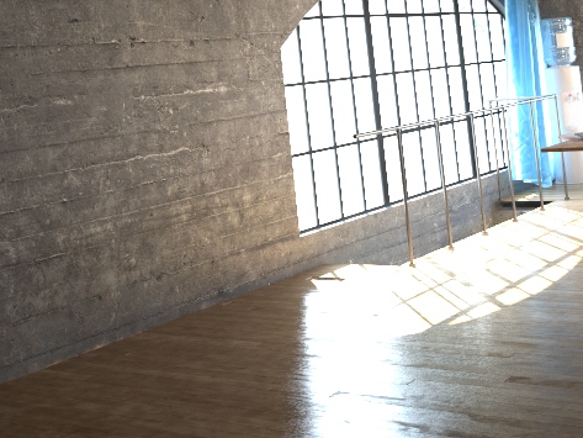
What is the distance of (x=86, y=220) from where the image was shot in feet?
17.3

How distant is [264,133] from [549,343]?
233cm

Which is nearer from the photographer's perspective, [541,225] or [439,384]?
[439,384]

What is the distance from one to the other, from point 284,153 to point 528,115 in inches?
134

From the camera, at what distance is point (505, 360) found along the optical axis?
4.62 m

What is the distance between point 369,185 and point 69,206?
29.5 metres

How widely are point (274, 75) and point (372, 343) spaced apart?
85.8 inches

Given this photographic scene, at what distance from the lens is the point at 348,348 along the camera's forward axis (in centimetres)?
499

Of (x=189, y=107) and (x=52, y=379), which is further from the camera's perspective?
(x=189, y=107)

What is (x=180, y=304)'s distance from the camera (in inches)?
231

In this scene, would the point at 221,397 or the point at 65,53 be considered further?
the point at 65,53

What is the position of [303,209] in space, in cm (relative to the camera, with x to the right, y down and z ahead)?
(23, -20, 2156)

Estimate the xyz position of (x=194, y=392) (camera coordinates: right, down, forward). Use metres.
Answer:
(-0.39, 0.68, 4.48)

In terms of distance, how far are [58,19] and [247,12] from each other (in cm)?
160

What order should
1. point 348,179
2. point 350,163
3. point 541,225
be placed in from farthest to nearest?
point 348,179
point 350,163
point 541,225

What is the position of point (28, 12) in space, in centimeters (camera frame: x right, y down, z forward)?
(-122, -94, 492)

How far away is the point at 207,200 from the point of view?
19.9 feet

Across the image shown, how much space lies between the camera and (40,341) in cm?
502

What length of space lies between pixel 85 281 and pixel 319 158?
29.8 meters

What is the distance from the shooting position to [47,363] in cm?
506

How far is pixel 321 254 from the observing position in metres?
7.06

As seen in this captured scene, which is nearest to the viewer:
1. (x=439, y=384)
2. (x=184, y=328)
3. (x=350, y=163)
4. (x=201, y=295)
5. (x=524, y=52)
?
(x=439, y=384)

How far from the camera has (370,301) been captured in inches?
232
